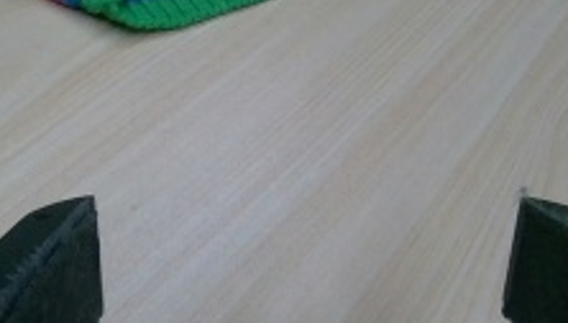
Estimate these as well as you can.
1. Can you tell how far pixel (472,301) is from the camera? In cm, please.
15.6 centimetres
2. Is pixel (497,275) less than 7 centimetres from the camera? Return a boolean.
false
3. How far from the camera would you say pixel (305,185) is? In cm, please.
17.1 centimetres
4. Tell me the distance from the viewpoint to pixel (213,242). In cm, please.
15.4 centimetres
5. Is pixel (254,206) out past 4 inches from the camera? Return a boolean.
true
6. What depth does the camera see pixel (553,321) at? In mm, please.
83 millimetres
